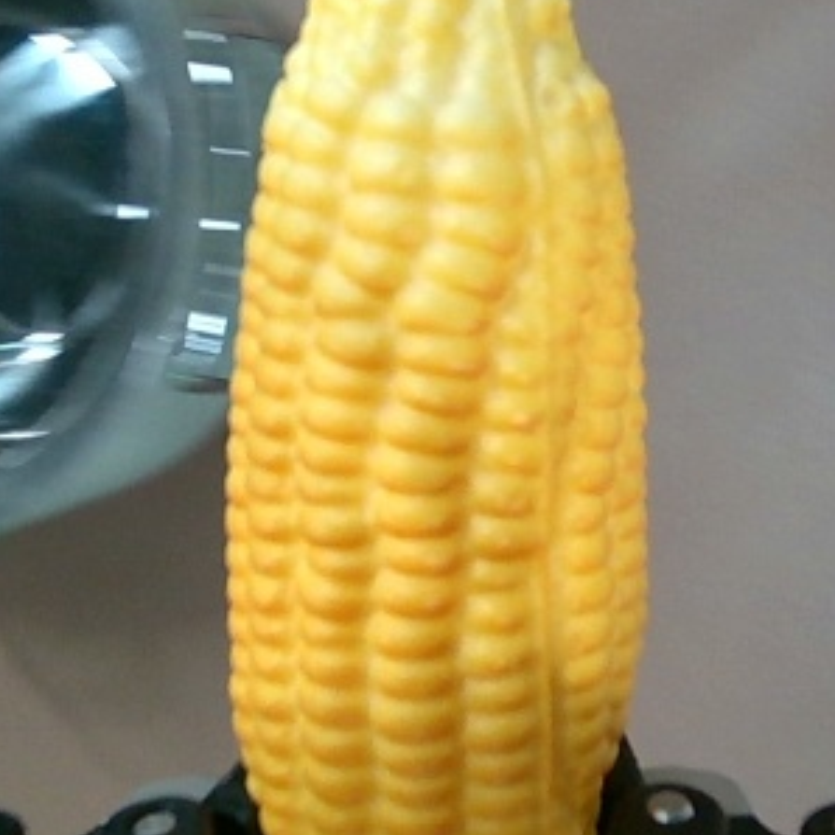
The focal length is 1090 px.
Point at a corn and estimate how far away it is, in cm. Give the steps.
Pixel: (432, 486)
Edges: (236, 361), (640, 361)
Size in pixels = 640 − 236 = 404 px
True size ≈ 4.0 cm
Depth = focal length × true size ÷ size in pixels = 1090 × 4.0 ÷ 404 = 10.8 cm
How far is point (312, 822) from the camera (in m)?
0.111
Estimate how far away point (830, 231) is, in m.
0.413
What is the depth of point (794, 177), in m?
0.414
